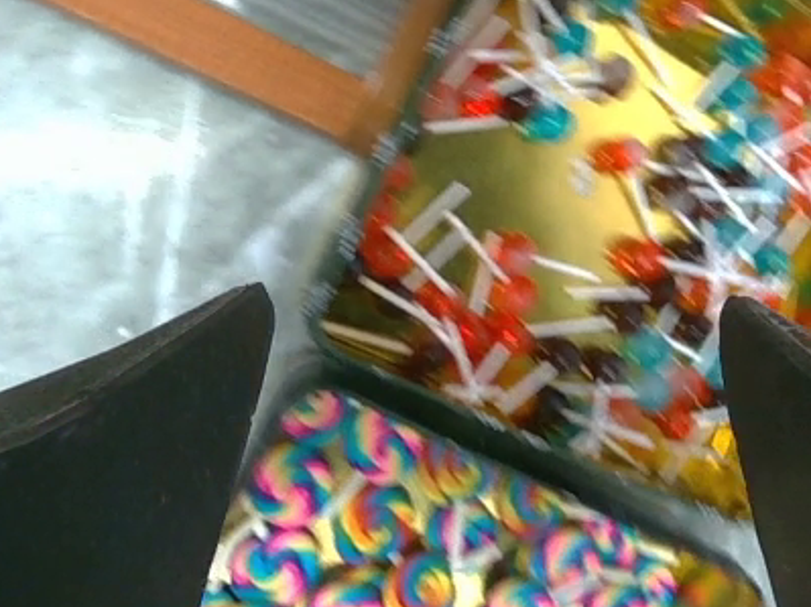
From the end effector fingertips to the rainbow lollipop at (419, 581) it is 15.0 centimeters.
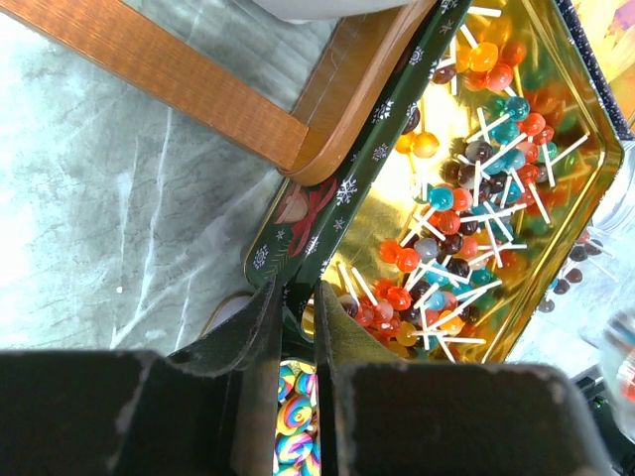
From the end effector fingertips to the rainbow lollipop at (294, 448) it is 13.7 centimeters.
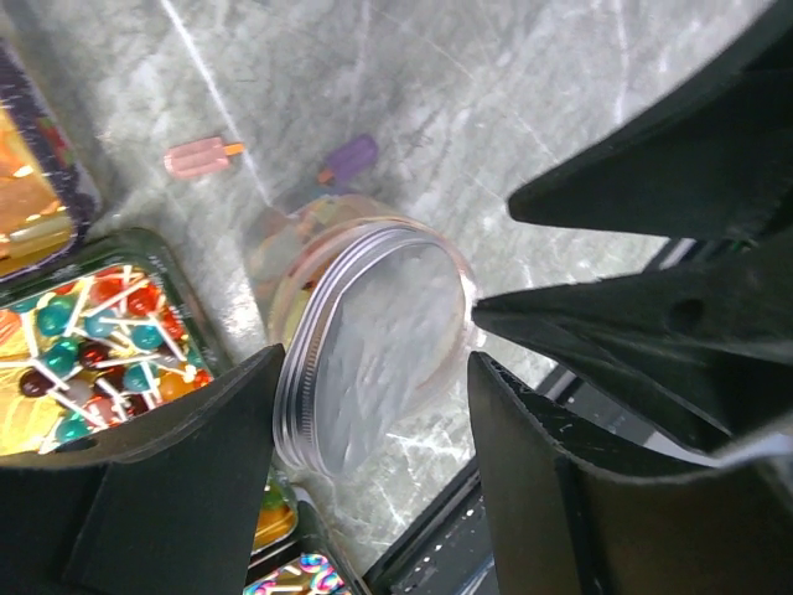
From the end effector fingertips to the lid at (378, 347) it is 0.4 centimeters.
